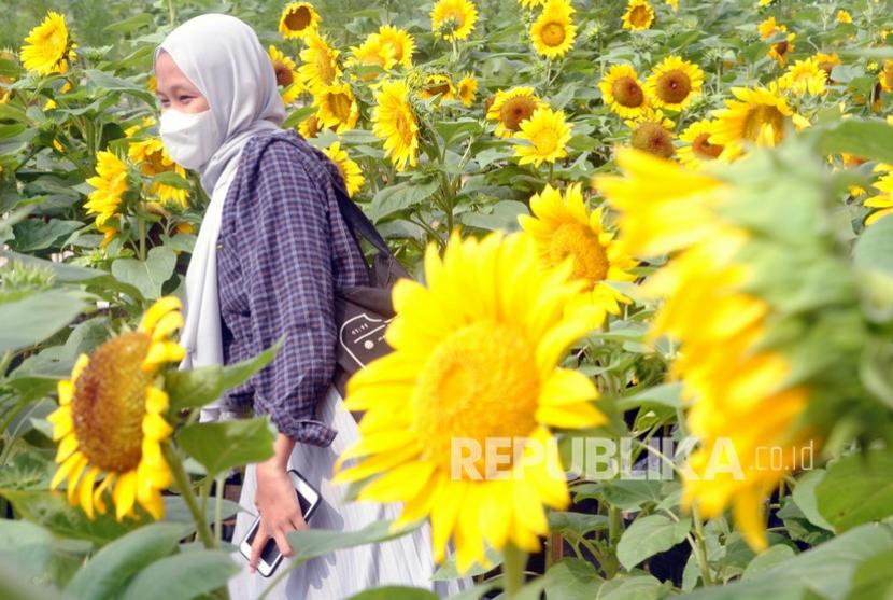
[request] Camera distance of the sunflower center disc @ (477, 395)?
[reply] Seen from the camera, the sunflower center disc @ (477, 395) lies at a depth of 155.6 centimetres.
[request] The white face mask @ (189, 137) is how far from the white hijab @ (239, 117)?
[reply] In the real scene, the white hijab @ (239, 117) and the white face mask @ (189, 137) are separated by 8.6 centimetres, point to point.
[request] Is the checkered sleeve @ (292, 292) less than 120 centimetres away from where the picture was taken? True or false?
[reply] False
